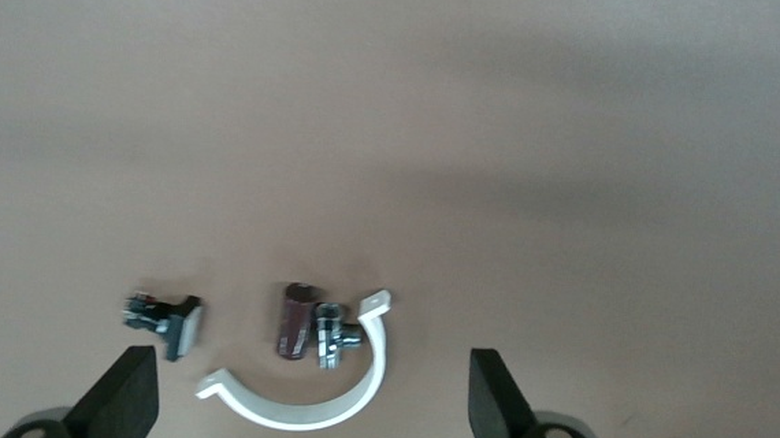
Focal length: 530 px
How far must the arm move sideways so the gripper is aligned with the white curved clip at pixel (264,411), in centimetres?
Left 6.7 centimetres
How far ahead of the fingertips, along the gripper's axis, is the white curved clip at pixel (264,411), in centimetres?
About 31.5 centimetres
